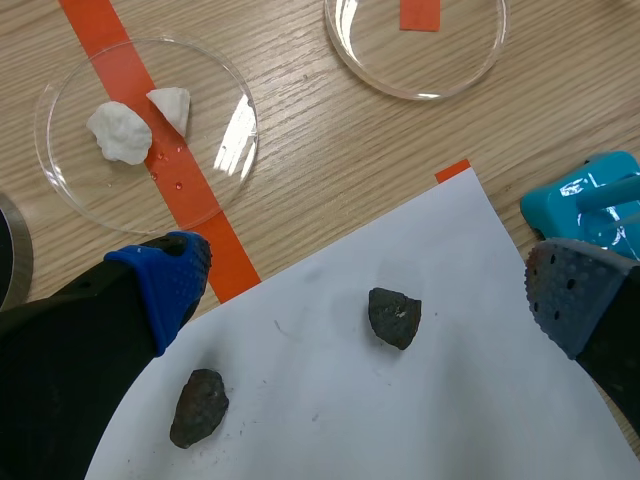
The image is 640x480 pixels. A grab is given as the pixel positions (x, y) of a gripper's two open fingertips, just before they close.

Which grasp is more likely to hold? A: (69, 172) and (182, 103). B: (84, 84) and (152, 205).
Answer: B

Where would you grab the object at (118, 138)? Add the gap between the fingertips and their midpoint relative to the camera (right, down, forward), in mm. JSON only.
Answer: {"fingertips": [[78, 94], [176, 179]], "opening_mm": 56, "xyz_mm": [-85, -48, 170]}

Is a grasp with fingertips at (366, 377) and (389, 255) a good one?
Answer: Yes

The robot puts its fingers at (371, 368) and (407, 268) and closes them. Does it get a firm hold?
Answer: Yes

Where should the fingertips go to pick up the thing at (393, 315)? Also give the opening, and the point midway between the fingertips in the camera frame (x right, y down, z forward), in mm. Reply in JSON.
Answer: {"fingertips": [[375, 368], [398, 268]], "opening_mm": 45, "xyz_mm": [28, 31, 174]}

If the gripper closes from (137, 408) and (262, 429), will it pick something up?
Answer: Yes

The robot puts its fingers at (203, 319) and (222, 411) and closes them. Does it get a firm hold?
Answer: No

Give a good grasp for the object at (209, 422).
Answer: [[155, 395], [252, 417]]

